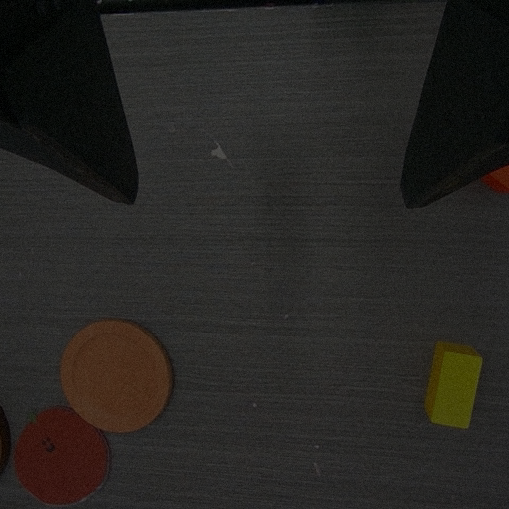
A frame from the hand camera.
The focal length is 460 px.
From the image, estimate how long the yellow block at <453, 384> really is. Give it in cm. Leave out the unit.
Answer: 5.5
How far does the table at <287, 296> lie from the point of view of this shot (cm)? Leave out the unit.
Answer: 33.4
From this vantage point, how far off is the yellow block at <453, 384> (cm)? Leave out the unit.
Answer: 30.0
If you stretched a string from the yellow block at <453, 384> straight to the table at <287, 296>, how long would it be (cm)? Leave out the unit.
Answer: 12.5
